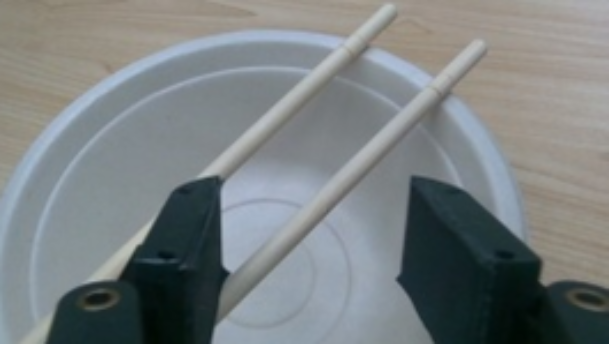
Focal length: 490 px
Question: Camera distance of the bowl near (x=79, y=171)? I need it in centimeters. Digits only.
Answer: 14.4

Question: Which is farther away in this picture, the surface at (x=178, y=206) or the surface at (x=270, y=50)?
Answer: surface at (x=270, y=50)

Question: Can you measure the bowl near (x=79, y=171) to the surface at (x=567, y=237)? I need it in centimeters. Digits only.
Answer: 15.7

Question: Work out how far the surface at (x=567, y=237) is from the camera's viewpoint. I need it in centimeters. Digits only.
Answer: 16.3

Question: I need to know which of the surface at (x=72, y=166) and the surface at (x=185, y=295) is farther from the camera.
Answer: surface at (x=72, y=166)

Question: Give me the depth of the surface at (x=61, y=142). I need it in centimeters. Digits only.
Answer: 14.2

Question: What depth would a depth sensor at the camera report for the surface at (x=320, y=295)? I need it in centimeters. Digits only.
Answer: 15.2

